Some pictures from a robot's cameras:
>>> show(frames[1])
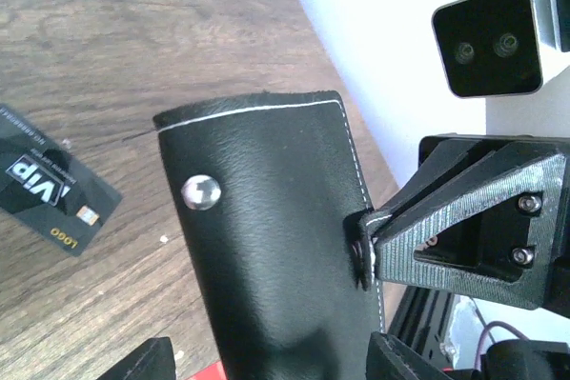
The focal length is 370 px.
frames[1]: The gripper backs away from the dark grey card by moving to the right.
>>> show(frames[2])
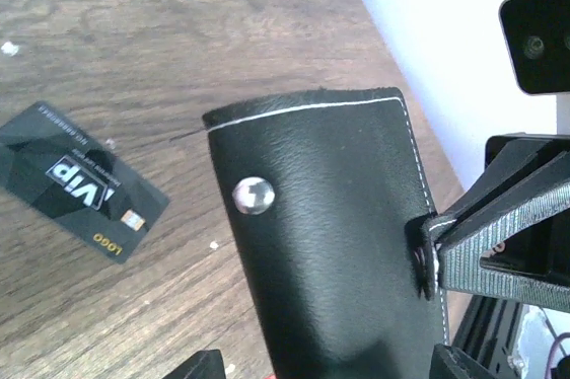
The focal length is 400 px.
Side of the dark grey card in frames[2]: left.
